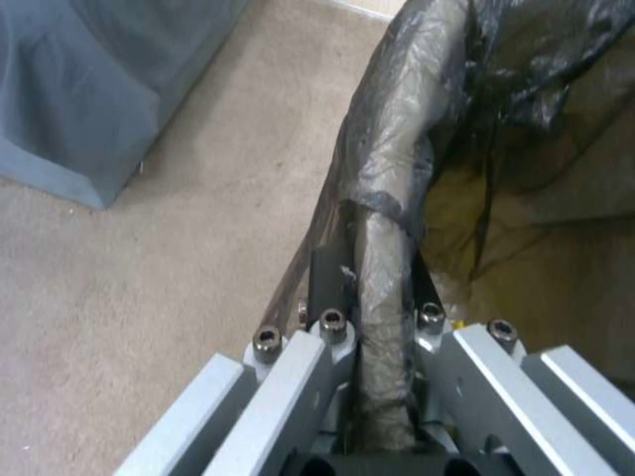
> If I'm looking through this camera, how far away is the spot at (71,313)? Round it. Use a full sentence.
From the look of it, the spot at (71,313) is 0.49 m from the camera.
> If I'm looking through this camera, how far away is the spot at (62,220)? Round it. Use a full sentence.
From the look of it, the spot at (62,220) is 0.56 m from the camera.
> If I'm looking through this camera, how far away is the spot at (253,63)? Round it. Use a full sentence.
From the look of it, the spot at (253,63) is 0.84 m from the camera.
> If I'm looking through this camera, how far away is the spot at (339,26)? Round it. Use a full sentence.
From the look of it, the spot at (339,26) is 0.97 m from the camera.
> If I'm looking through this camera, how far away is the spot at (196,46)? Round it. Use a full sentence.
From the look of it, the spot at (196,46) is 0.64 m from the camera.
